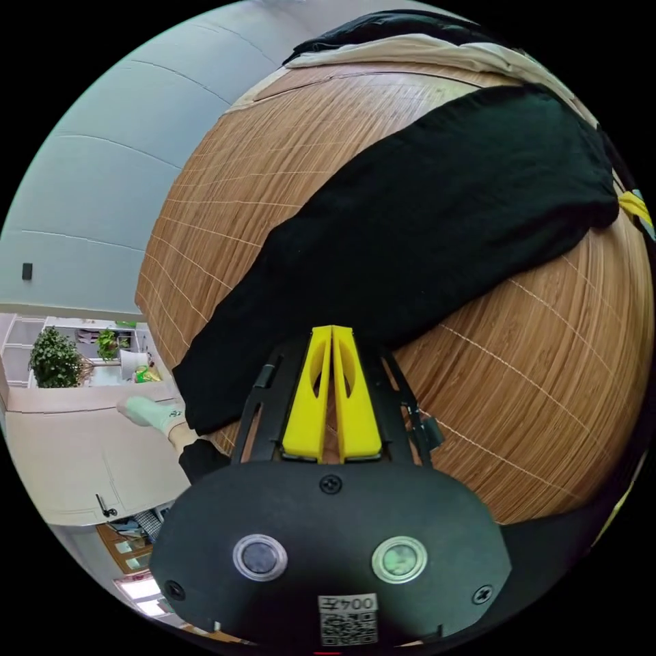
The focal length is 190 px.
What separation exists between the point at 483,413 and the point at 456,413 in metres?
0.03

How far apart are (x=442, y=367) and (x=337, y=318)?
11.8 centimetres

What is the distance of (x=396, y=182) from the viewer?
172mm

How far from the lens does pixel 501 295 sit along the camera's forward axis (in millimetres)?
144

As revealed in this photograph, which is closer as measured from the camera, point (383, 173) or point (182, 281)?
point (383, 173)

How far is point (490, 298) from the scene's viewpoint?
149 mm

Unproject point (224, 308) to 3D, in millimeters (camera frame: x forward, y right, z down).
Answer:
(284, -176, -38)

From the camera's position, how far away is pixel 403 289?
0.572 ft

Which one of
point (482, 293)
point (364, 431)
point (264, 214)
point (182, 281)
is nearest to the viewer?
point (364, 431)

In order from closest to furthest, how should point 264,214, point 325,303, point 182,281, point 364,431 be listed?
1. point 364,431
2. point 325,303
3. point 264,214
4. point 182,281

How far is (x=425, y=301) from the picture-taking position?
16.6cm

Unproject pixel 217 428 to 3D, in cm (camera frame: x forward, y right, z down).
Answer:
(30.0, -21.8, 18.2)

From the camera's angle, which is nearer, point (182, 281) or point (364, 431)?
point (364, 431)

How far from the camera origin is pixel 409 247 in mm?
170

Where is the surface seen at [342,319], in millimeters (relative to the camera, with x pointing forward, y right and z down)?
(200, 9, -13)

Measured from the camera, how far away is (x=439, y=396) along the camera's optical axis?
0.17m

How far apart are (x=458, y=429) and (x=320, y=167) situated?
38.7 cm

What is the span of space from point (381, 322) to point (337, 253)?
0.291ft

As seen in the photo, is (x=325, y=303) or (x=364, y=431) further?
(x=325, y=303)

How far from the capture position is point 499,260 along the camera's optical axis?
132mm

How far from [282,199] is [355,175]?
0.425 feet

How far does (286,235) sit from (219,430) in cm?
36.1

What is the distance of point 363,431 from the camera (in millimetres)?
67
